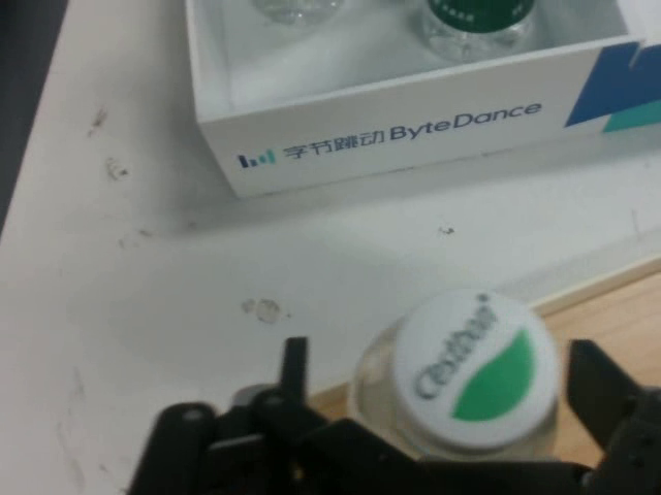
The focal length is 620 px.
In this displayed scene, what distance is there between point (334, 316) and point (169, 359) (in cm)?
8.8

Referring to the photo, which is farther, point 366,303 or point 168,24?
point 168,24

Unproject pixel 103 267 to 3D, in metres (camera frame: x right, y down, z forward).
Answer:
(-0.126, 0.012, 0.347)

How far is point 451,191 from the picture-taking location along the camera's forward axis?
1.133 feet

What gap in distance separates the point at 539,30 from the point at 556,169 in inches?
3.36

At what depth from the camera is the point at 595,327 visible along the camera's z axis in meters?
0.311

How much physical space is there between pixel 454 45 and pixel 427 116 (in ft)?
0.232

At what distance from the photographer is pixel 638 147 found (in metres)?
0.345

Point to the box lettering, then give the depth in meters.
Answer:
[395,135], 0.314 meters

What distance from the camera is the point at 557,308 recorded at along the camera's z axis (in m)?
0.316

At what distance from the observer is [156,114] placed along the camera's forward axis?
0.380 meters

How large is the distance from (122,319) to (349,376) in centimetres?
12.6

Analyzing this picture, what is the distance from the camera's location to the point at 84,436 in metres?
0.315

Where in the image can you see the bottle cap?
(476, 370)

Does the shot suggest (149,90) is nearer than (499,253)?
No

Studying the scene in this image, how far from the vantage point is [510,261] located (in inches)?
12.92

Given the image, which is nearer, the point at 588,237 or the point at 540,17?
the point at 588,237

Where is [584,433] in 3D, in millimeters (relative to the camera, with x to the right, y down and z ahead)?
(118, 88, 295)

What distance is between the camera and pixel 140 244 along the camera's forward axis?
35.0 centimetres
